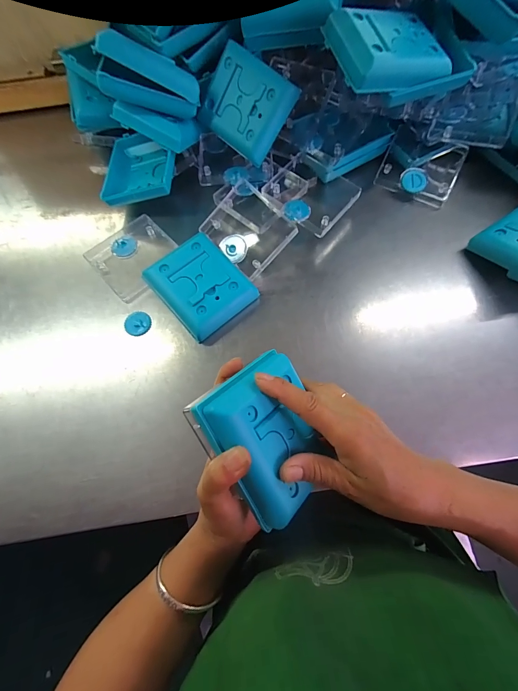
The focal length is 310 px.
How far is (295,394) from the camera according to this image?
231mm

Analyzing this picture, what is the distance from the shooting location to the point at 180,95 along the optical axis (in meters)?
0.361

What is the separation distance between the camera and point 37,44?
1.594 feet

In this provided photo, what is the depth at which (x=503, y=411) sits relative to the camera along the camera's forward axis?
32.2cm

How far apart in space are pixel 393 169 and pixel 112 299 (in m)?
0.412

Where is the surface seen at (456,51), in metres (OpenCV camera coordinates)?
(0.212, -0.315, 0.332)

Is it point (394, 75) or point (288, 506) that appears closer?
point (288, 506)

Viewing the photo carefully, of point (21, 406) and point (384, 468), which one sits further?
point (21, 406)

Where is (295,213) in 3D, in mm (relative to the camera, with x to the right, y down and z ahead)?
(46, -166, 388)

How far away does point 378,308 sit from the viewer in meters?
0.365

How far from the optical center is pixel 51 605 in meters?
1.117

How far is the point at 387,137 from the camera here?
1.380ft

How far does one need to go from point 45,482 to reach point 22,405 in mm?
88

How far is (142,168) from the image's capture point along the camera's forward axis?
0.431 m

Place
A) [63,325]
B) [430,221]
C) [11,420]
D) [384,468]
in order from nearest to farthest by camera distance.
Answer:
[384,468]
[11,420]
[63,325]
[430,221]

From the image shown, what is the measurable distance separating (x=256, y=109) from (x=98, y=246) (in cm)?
25.8

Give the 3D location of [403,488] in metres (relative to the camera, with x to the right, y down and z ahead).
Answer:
(0.100, 0.099, 0.214)

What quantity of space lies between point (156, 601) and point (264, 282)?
328 millimetres

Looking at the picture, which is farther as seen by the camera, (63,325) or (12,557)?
(12,557)

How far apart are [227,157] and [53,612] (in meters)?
1.569

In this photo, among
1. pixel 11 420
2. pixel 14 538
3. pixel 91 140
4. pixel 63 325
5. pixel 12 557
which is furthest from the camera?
pixel 12 557

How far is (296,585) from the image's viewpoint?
0.217m

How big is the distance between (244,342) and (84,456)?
0.204 meters
